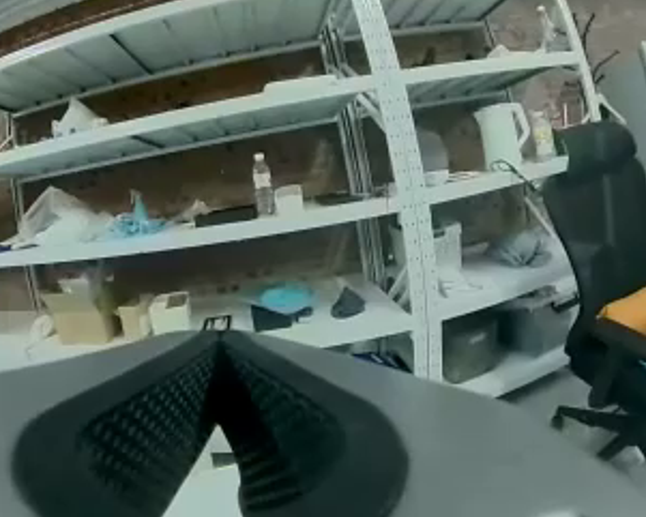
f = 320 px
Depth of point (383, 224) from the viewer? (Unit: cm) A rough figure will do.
roughly 168 centimeters

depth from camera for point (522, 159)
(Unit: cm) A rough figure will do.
roughly 123 centimeters

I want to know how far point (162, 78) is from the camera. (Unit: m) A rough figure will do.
roughly 1.34 meters

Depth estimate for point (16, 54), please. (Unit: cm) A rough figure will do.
roughly 69 centimeters

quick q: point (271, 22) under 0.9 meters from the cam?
no

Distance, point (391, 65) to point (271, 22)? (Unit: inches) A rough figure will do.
roughly 23 inches

